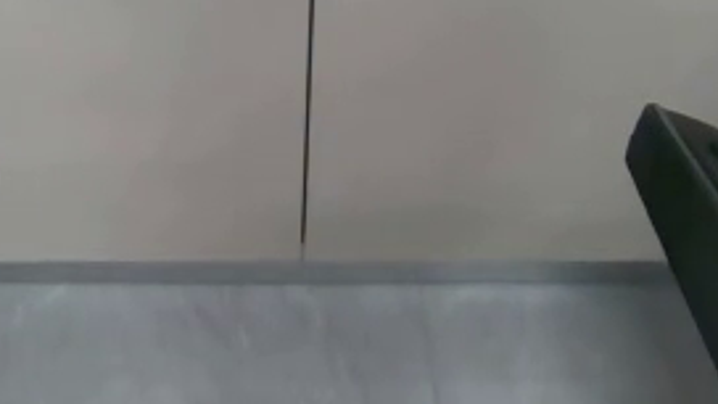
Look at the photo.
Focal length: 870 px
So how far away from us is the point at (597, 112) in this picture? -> 0.647 m.
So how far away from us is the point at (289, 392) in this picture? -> 0.847 m.
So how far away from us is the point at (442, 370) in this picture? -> 0.878 m.
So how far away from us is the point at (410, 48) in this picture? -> 0.579 m.
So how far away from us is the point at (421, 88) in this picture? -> 0.611 m.
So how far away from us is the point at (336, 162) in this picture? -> 0.670 m.
